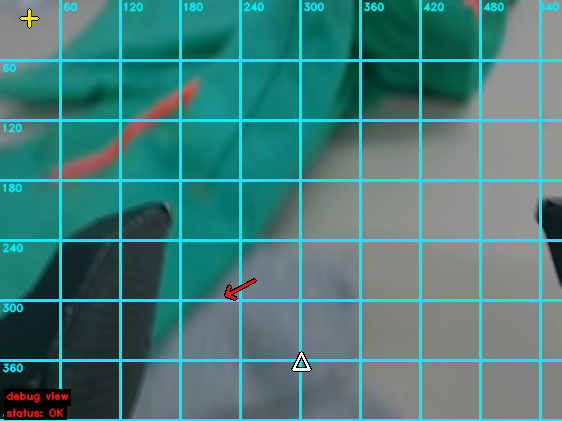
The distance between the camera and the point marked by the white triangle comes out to 18.2 cm.
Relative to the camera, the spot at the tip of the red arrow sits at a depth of 19.4 cm.
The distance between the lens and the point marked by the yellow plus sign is 54.0 cm.
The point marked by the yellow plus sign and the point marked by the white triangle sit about 50.8 cm from each other.
